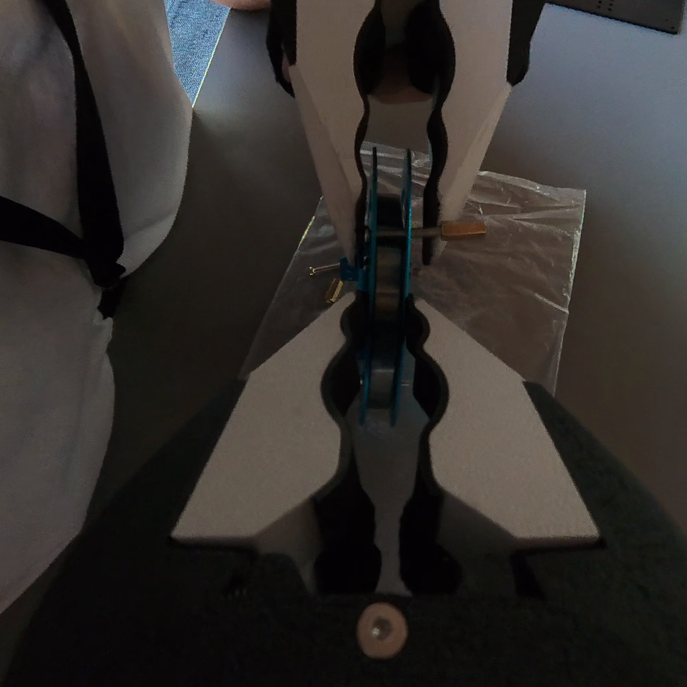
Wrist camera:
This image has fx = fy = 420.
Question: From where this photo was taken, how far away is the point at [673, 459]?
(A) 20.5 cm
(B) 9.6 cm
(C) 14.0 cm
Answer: A

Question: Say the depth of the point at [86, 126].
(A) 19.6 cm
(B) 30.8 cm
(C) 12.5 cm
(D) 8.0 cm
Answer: A

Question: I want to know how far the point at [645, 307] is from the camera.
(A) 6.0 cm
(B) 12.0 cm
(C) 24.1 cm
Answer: C

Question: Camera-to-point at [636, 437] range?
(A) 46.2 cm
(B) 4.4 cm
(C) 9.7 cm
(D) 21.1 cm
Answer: D

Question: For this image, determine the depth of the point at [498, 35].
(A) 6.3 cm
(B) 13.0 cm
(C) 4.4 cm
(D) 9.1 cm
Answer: B

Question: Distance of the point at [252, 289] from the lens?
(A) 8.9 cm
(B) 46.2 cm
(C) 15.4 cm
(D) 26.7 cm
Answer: D

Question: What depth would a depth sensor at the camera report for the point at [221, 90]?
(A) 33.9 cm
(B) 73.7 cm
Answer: A

